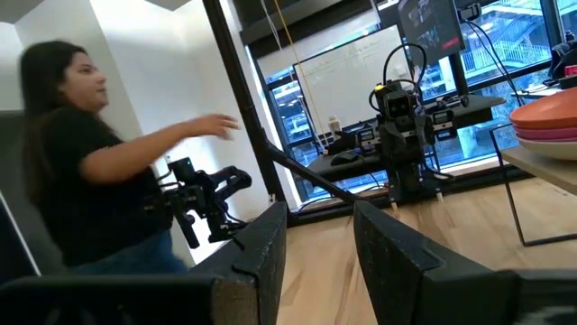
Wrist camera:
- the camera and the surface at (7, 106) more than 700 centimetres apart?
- Nope.
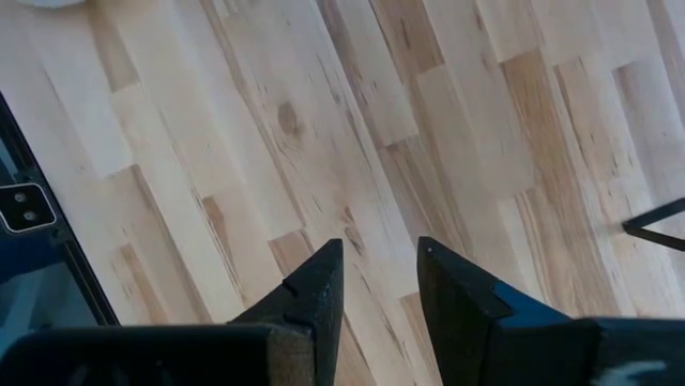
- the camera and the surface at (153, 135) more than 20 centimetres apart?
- Yep.
